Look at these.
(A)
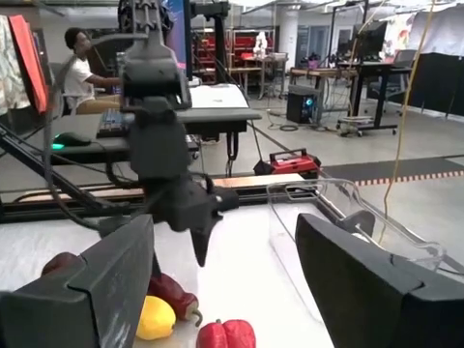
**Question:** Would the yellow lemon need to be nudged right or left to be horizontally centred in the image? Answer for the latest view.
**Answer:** right

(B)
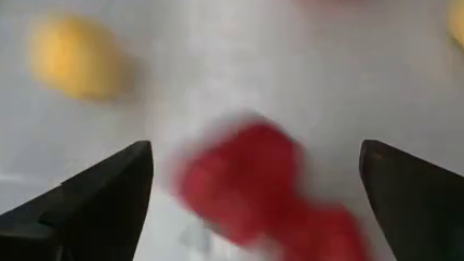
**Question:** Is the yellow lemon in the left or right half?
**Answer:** left

